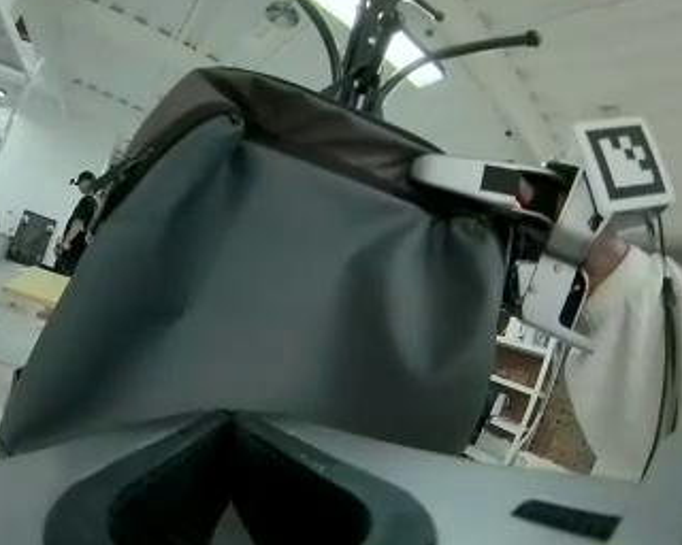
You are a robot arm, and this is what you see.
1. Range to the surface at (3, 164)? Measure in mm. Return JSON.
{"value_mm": 2628}
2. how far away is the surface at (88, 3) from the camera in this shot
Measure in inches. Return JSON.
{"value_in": 61}
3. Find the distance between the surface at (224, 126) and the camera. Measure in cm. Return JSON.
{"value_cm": 16}
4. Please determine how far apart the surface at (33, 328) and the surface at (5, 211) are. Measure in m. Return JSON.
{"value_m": 2.62}
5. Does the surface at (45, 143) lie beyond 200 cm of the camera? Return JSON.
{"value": true}
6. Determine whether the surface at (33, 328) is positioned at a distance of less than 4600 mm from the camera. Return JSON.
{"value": true}
